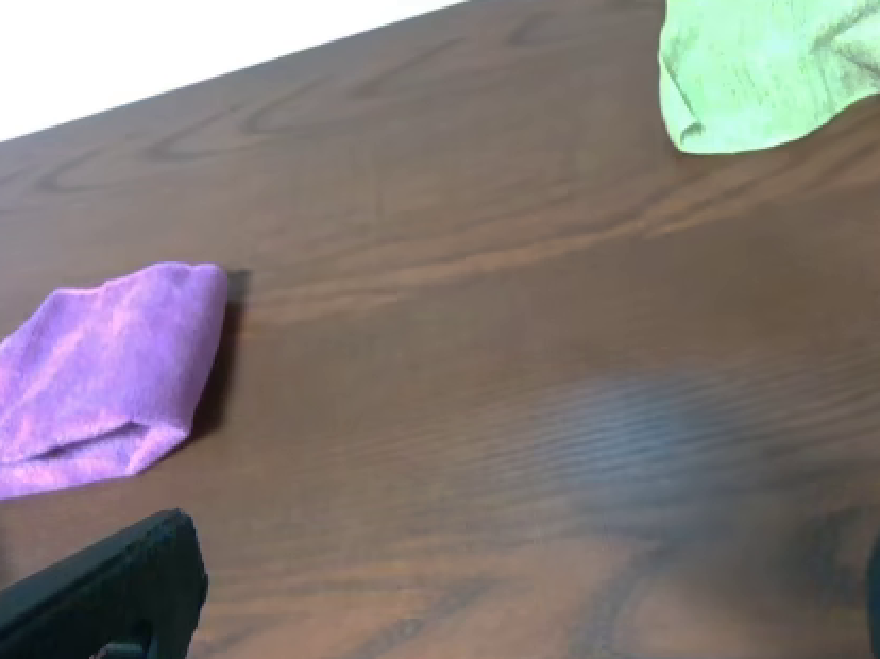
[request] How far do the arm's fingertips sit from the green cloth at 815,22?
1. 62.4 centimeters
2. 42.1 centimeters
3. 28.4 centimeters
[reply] 2
